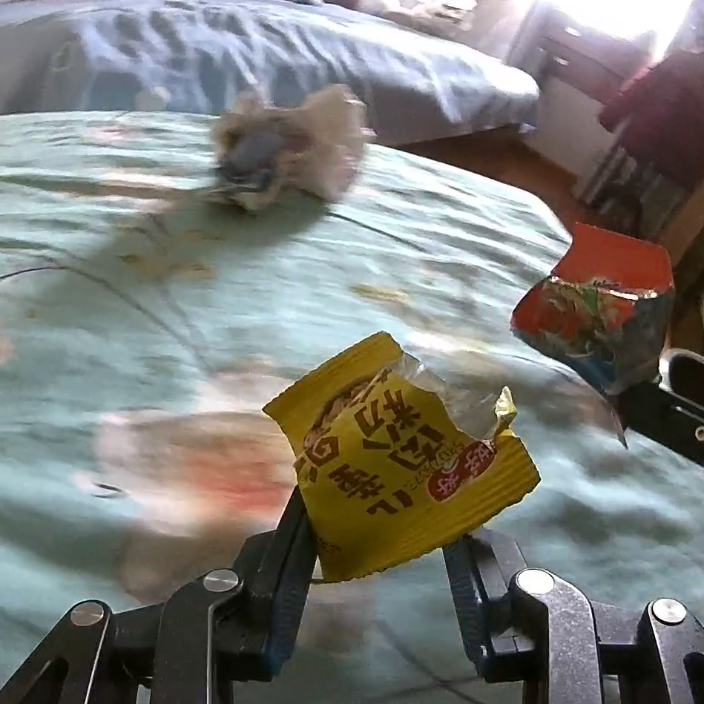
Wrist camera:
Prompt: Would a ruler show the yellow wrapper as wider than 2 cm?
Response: Yes

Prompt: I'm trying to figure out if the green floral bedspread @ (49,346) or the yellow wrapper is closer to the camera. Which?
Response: The yellow wrapper

